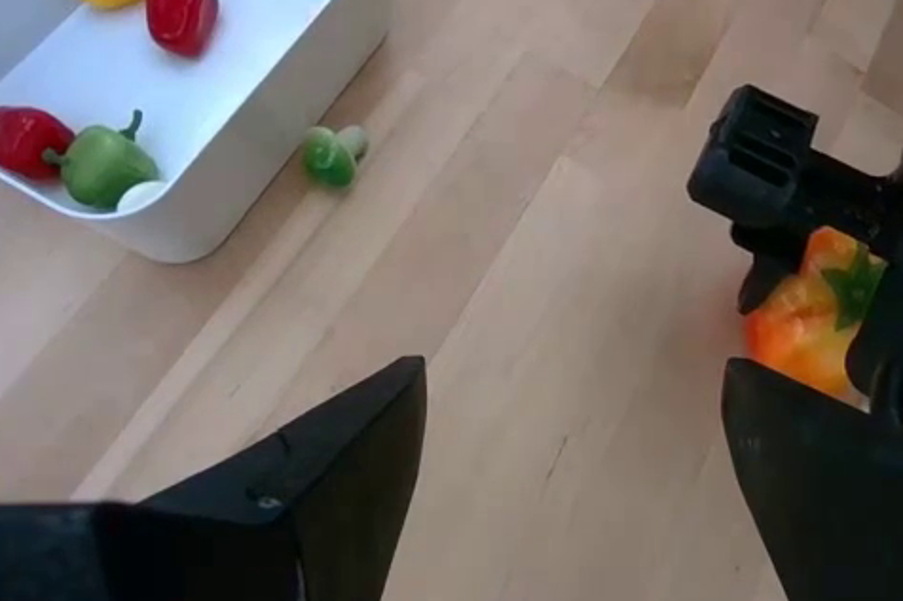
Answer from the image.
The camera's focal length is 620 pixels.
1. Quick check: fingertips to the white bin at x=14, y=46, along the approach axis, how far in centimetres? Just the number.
19.9
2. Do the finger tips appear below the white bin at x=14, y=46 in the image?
yes
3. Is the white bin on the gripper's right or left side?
left
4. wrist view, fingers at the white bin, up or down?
up
